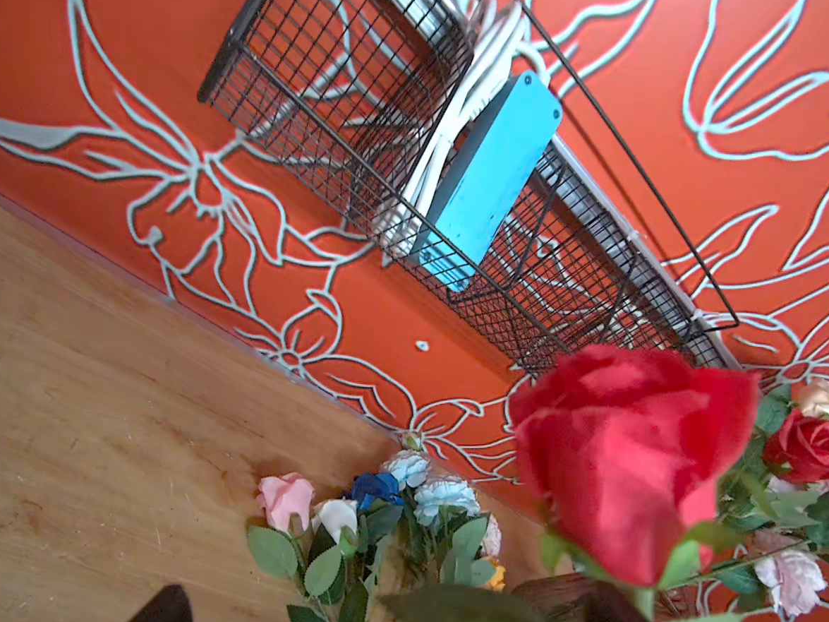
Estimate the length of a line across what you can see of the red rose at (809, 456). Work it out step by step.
Actual size ≈ 5.1 cm
Edge pixels: (801, 483), (821, 419)
Apparent size = √((821 - 801)² + (483 - 419)²) = 67 px
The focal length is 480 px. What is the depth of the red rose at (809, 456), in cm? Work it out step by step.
Distance from the camera = focal length · actual size / apparent size = 480 · 5.1 / 67 = 36.5 cm
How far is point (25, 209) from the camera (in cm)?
48.5
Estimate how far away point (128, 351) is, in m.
0.47
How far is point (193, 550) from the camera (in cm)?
41.5
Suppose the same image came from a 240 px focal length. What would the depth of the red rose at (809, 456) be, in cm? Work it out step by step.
Distance from the camera = focal length · actual size / apparent size = 240 · 5.1 / 67 = 18.3 cm
